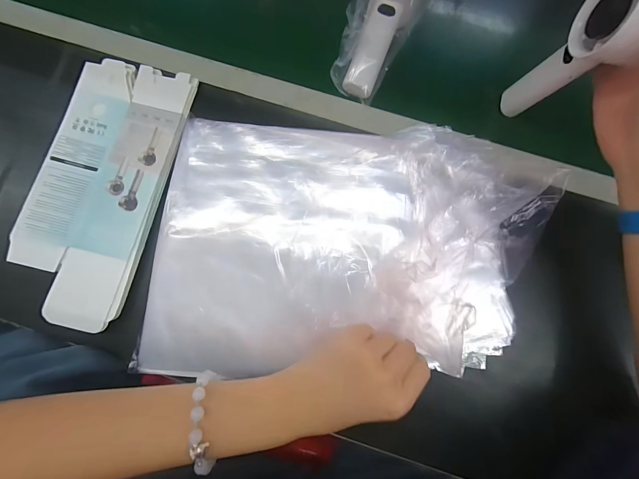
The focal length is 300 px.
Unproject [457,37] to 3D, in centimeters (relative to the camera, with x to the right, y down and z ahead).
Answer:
(20.0, -29.1, 43.4)

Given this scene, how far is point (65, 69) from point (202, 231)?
0.875ft

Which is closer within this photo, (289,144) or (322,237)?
(322,237)

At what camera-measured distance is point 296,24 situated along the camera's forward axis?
0.460 metres

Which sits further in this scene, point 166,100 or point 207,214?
point 166,100

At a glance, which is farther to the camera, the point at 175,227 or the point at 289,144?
the point at 289,144

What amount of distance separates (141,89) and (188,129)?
0.232ft

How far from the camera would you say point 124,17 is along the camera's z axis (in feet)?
1.221

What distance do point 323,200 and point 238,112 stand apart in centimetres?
15.2

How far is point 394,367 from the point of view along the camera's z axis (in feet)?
0.739

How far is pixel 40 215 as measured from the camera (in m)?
0.302

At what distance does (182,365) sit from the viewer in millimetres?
282

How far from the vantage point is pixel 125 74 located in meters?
0.334

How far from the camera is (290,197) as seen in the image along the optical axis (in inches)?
11.43

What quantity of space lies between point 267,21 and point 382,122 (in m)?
0.256

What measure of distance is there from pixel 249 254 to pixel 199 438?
0.466 feet

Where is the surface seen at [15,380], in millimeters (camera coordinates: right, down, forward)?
(-215, 100, 213)

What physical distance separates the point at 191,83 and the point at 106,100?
92 millimetres

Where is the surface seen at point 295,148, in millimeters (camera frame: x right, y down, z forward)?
(-26, -97, 321)

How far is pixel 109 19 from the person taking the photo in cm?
36.7

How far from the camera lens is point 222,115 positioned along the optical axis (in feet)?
1.113
